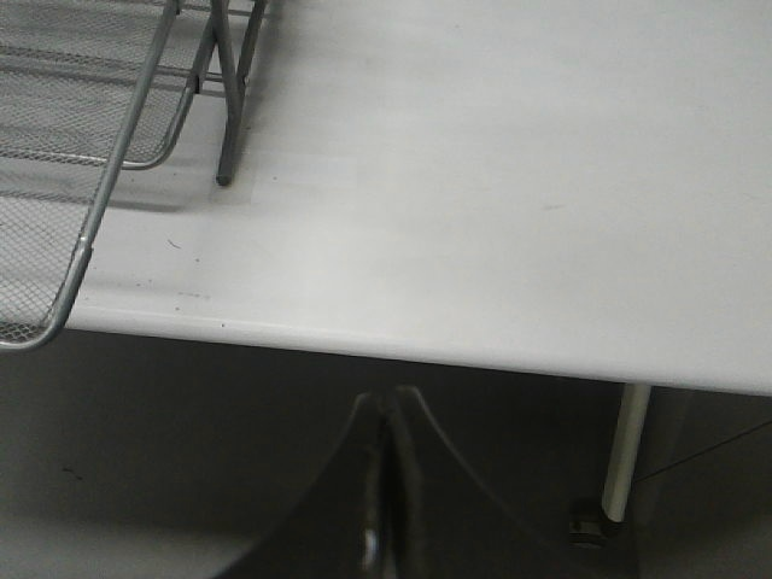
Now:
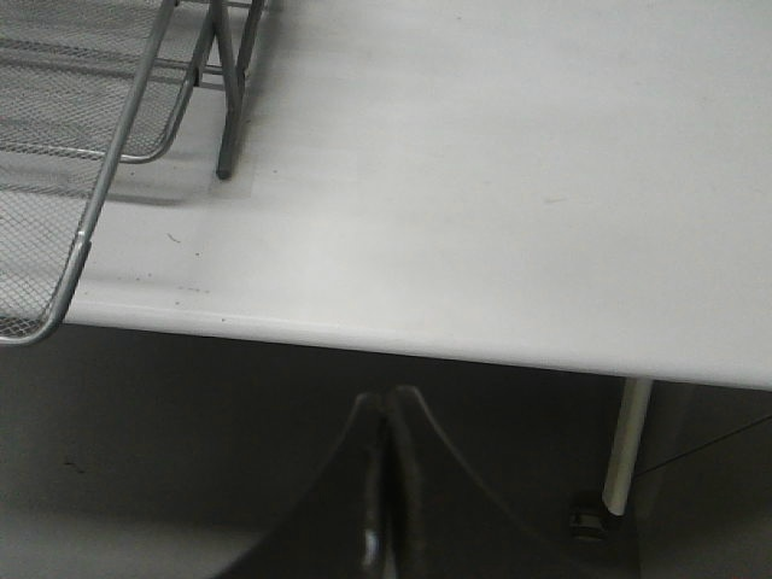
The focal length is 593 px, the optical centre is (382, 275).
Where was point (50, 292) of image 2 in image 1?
[51, 297]
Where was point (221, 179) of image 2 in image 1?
[221, 185]
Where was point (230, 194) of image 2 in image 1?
[231, 200]
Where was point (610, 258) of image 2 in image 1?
[608, 264]
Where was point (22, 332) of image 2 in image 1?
[23, 337]
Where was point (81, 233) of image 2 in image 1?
[83, 239]
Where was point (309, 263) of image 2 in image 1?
[309, 269]
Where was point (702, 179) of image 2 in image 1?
[699, 185]
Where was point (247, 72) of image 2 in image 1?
[248, 80]
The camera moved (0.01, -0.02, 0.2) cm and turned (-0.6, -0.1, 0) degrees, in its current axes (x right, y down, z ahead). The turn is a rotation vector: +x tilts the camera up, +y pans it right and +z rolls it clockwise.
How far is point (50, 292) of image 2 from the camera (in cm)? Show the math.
In image 1: (51, 297)
Lens distortion: small
Corrected for the turn = (51, 297) rotated by (0.6, 0.1, 0) degrees = (52, 291)
Disparity in x = 52 - 50 = 2 px, too small to triangulate
Depth ~ 38.3 cm
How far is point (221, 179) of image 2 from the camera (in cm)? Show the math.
In image 1: (221, 185)
Lens distortion: small
Corrected for the turn = (221, 185) rotated by (0.6, 0.1, 0) degrees = (222, 179)
Disparity in x = 222 - 221 = 1 px, too small to triangulate
Depth ~ 43.4 cm
